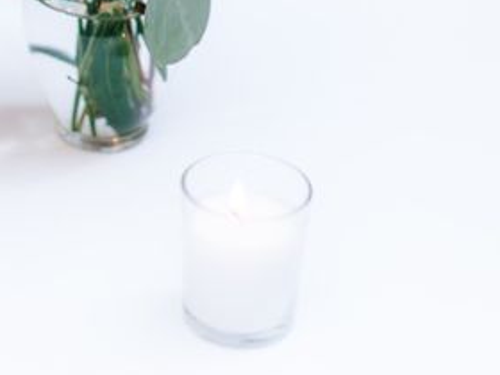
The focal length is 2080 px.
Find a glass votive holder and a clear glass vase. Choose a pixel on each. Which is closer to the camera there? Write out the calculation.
Glass votive holder: pixel (243, 245), depth ≈ 86.3 cm
Clear glass vase: pixel (102, 38), depth ≈ 99.1 cm
Depths: 86.3 < 99.1
Answer: glass votive holder
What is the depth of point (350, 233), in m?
0.942
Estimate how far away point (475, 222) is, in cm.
94.9
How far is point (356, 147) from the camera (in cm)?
101.2
